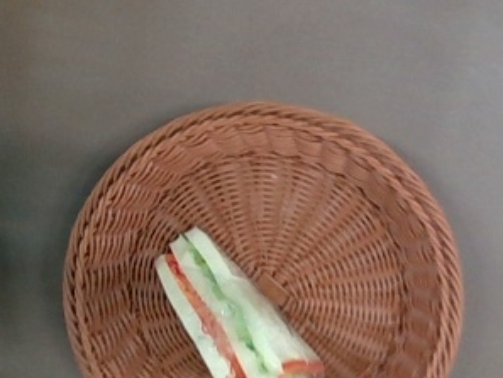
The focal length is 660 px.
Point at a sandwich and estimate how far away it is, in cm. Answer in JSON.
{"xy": [236, 321], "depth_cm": 44.4}
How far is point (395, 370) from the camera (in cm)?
51.9
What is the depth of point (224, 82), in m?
0.498
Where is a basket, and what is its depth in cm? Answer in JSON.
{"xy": [395, 217], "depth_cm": 49.0}
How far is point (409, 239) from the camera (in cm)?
49.1
